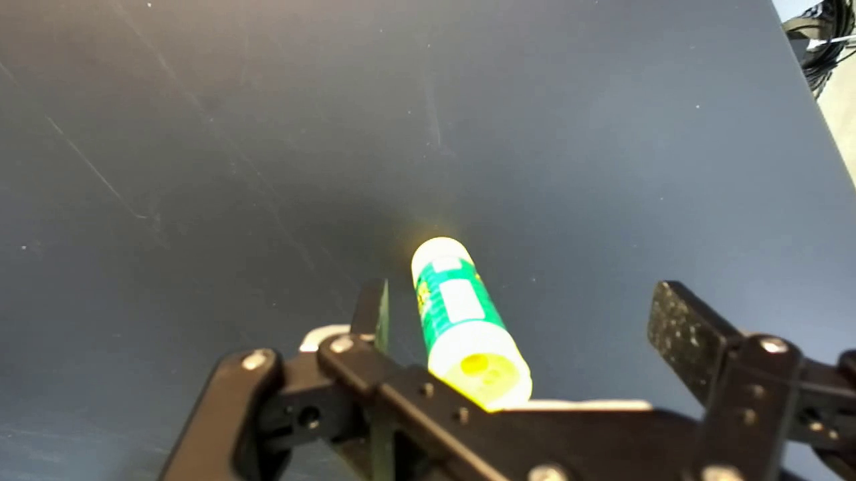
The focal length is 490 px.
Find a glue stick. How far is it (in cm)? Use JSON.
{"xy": [477, 361], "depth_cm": 16.1}
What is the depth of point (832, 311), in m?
0.285
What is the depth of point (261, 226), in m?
0.242
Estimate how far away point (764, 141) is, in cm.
25.0
